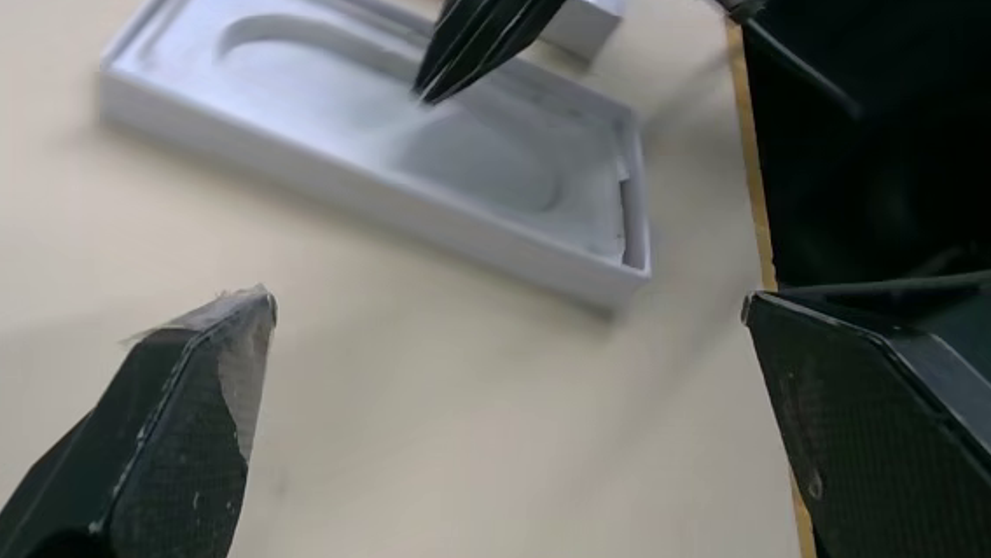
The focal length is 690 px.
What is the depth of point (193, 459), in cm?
7.0
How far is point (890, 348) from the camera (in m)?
0.072
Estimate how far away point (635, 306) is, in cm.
22.3
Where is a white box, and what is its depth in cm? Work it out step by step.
Pixel: (273, 70)
Opposite edges: (136, 15), (645, 211)
Apparent size = √((645 - 136)² + (211 - 15)²) = 545 px
Real size ≈ 18.0 cm
Distance = focal length · real size / apparent size = 690 · 18.0 / 545 = 22.8 cm
